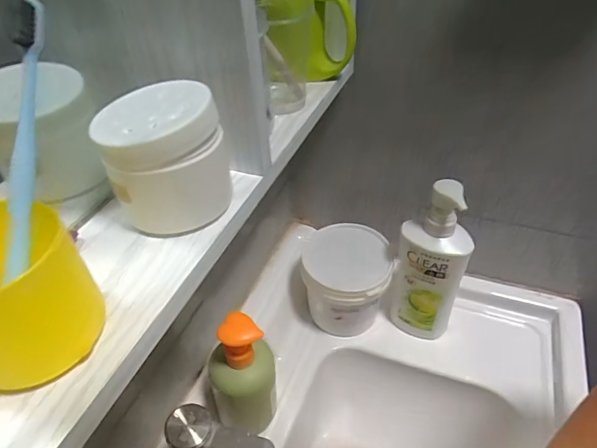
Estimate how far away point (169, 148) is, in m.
0.249
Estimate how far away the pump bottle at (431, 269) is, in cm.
55.3
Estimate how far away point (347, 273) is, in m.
0.564
